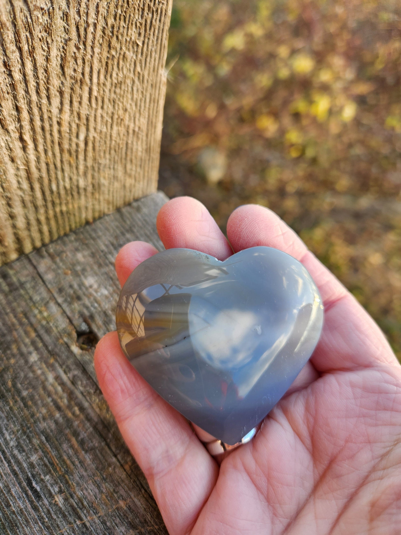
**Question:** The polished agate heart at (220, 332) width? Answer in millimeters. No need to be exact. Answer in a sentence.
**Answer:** From the image, the width of the polished agate heart at (220, 332) is estimated at 57 millimetres.

